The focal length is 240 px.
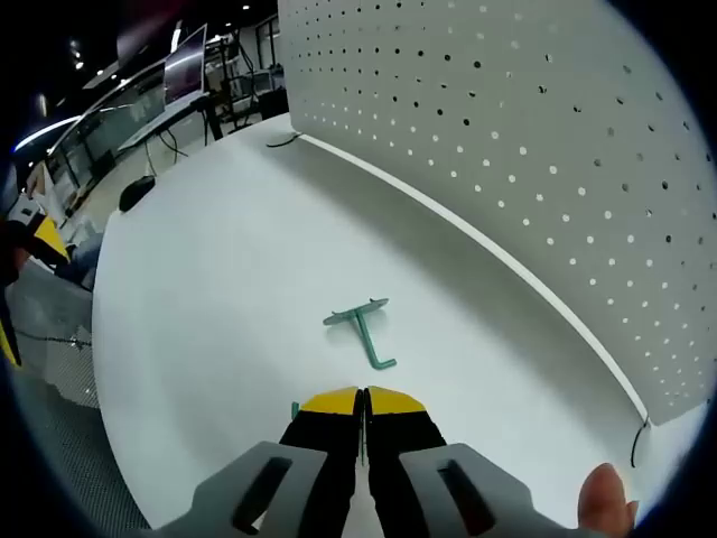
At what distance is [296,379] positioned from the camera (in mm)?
137

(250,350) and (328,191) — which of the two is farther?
(328,191)

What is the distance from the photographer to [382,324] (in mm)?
160

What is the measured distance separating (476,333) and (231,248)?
225mm

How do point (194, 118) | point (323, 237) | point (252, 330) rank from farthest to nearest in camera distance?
point (194, 118) → point (323, 237) → point (252, 330)

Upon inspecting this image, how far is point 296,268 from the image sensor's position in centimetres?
18.8

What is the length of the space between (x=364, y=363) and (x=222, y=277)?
14.2 cm

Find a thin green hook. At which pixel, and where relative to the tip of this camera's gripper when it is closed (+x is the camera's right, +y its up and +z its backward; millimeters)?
(365, 334), offset (-9, 19, -20)

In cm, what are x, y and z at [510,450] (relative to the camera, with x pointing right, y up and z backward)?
(9.8, -11.4, -10.2)

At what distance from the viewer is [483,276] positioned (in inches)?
7.19

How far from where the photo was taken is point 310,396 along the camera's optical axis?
0.131m

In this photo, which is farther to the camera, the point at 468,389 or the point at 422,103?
the point at 422,103

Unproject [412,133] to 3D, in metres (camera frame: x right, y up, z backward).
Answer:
(0.048, 0.136, -0.191)

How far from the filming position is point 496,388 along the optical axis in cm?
13.0

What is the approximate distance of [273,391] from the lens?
5.17 inches

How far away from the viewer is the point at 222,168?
30.6 centimetres

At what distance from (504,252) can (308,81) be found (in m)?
0.331

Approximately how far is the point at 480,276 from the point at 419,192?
11.8cm
